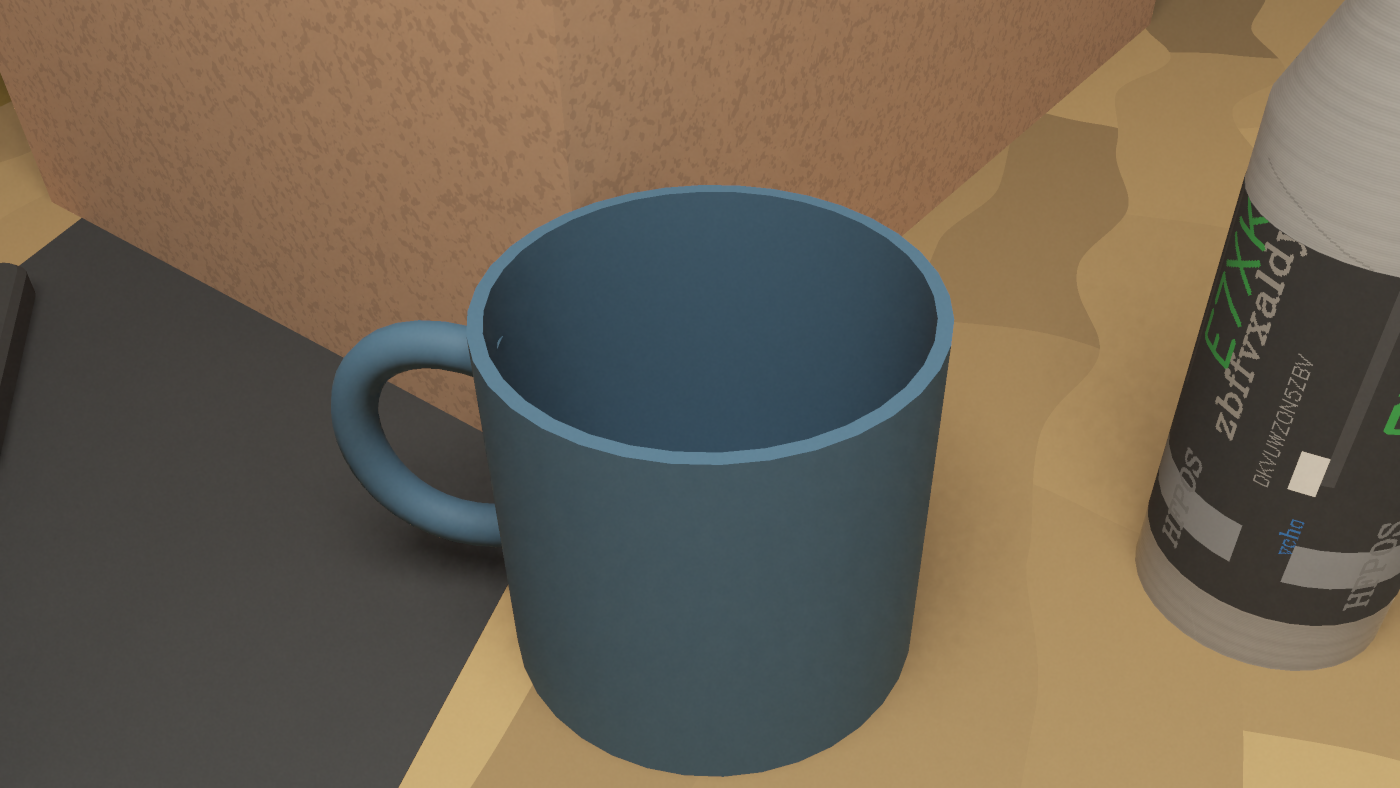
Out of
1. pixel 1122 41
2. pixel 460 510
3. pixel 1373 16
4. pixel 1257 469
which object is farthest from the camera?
pixel 1122 41

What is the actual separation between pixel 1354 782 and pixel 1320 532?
0.052 metres

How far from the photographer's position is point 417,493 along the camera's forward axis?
272 mm

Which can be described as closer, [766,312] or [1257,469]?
[1257,469]

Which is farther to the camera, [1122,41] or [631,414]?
[1122,41]

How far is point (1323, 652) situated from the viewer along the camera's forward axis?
0.263 metres

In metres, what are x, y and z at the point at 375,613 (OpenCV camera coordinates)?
(-0.076, 0.051, 0.284)

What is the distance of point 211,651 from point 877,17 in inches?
9.36

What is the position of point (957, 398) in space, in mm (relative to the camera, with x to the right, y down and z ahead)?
(72, 1, 343)

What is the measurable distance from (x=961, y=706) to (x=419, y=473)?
15.1 centimetres

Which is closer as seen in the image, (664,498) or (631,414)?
(664,498)

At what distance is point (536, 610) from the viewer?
24.1 cm

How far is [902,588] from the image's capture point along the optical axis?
24.3cm

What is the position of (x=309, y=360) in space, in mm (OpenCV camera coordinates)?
(-116, -10, 362)

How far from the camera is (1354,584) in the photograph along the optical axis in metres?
0.250

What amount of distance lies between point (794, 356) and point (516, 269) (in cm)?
7.3

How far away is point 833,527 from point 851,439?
0.063 feet

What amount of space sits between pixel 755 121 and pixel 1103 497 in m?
0.130

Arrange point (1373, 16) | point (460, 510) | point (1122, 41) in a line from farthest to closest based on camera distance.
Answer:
1. point (1122, 41)
2. point (460, 510)
3. point (1373, 16)

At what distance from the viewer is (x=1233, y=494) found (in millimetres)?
248

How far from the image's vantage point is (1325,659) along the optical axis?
0.870ft

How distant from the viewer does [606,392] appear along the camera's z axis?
11.35 inches

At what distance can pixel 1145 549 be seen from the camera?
284mm
